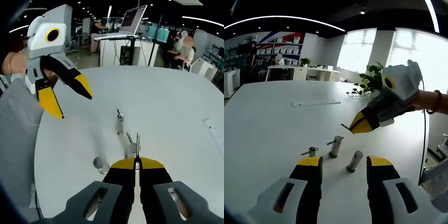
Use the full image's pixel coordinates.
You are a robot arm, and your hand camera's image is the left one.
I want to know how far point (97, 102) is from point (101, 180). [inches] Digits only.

8.8

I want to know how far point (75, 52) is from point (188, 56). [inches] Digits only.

166.3

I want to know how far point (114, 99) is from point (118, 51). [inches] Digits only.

69.5

